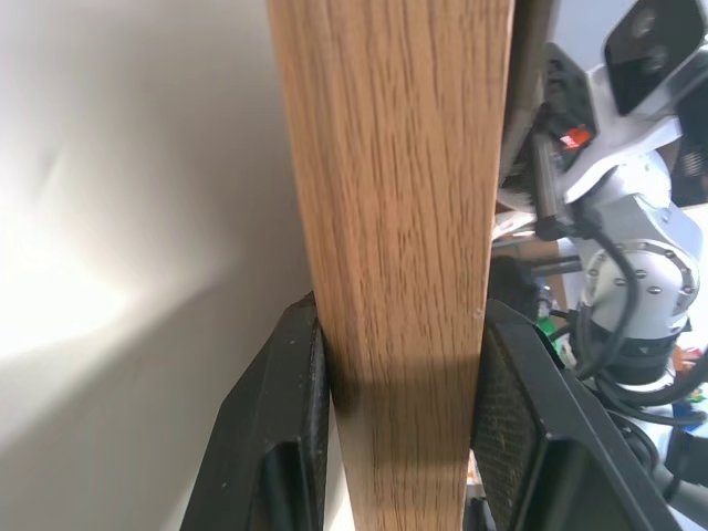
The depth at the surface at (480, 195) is 6 centimetres.
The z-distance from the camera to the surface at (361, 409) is 8 centimetres.
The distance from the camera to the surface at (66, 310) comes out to 7 centimetres.
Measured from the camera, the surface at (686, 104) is 15 centimetres away.
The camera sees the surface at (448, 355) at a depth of 7 centimetres.
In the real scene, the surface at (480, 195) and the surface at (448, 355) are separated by 3 centimetres, point to point.
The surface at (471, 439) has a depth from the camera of 8 centimetres.
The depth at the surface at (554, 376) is 6 centimetres.
